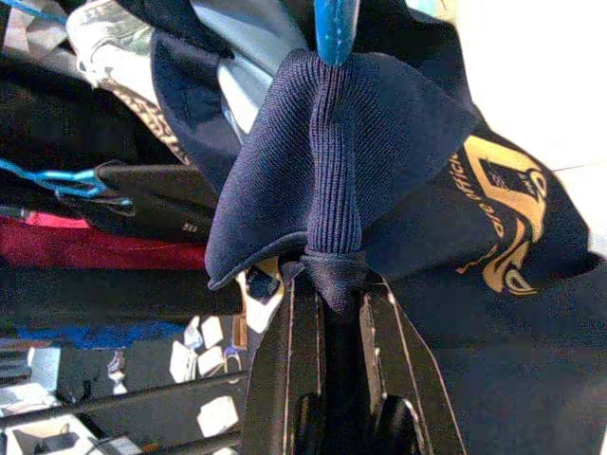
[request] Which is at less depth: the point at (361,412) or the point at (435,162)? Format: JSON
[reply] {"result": "point at (361,412)"}
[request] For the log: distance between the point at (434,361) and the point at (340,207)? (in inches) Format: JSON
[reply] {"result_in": 1.4}
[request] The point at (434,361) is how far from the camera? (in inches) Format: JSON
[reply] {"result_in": 2.8}
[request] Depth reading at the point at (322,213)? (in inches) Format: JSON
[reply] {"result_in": 3.2}
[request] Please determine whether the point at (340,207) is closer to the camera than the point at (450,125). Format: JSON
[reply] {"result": true}
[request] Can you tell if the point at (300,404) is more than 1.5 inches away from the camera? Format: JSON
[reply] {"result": true}
